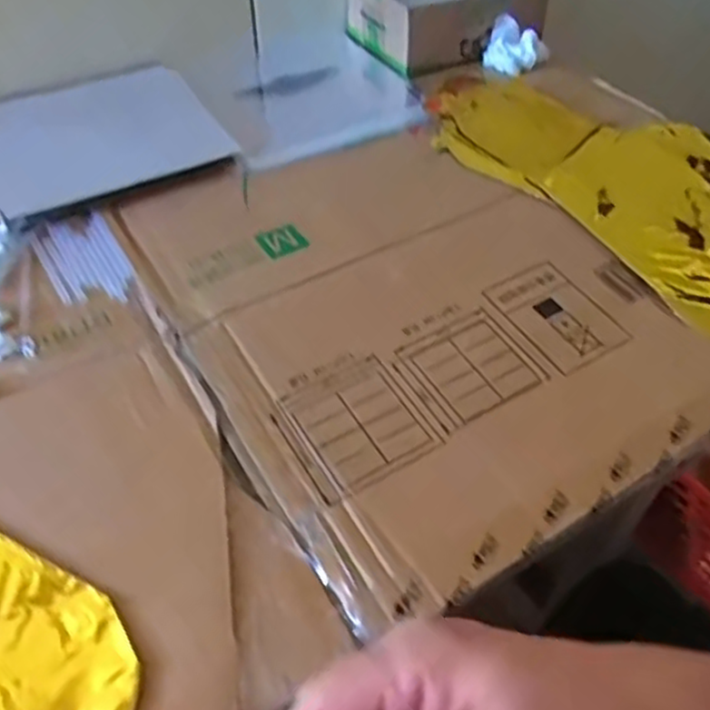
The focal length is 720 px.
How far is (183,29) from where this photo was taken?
0.731m

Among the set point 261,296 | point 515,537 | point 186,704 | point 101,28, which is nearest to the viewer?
point 186,704

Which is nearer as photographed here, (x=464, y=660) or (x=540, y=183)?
(x=464, y=660)

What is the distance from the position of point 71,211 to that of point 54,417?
21.7cm

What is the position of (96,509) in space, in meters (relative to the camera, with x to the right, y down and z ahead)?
(-0.141, 0.084, 0.405)

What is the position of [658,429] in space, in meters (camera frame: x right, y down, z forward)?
(0.192, 0.047, 0.454)

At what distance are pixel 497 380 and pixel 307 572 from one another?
0.581 ft

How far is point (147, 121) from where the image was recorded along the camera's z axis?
2.273 ft

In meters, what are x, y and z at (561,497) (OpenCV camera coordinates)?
(0.121, 0.083, 0.422)

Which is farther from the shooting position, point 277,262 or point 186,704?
point 277,262

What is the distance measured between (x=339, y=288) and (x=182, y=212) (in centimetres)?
15.7

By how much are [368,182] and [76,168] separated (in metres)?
0.284

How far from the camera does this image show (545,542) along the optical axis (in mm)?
404

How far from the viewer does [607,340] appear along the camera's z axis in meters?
0.502

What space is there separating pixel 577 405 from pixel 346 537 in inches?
6.92

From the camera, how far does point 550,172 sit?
24.03 inches

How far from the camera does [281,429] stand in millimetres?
449

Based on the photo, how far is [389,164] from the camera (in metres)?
0.642

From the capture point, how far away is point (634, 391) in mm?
473

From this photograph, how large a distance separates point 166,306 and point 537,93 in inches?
17.14

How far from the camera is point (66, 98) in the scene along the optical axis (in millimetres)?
706

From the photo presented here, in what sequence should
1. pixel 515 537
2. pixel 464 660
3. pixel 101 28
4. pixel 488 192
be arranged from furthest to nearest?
pixel 101 28 → pixel 488 192 → pixel 515 537 → pixel 464 660
